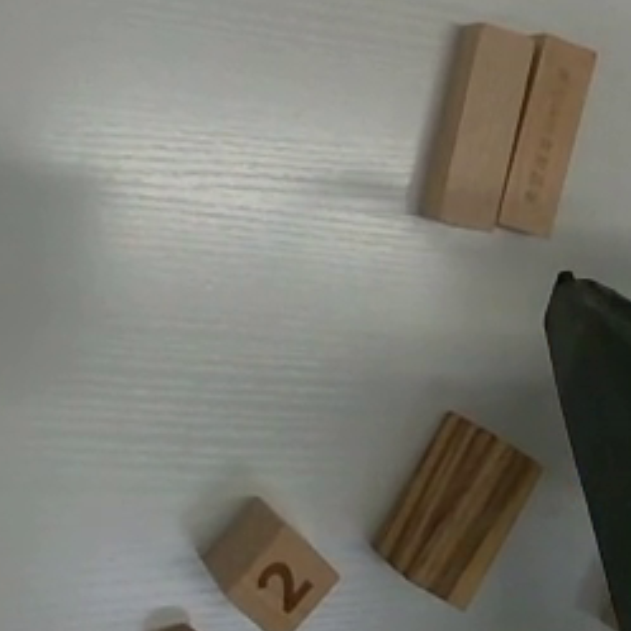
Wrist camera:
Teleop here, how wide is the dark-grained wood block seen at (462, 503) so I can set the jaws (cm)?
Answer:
3.9cm
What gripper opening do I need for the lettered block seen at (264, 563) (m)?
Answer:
0.038m
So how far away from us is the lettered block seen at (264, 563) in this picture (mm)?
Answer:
327mm
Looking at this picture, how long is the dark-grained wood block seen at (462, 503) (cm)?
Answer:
5.9cm
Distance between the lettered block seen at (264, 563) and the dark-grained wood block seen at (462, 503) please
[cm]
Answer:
7.5cm
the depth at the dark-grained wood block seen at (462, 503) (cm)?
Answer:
35.4cm
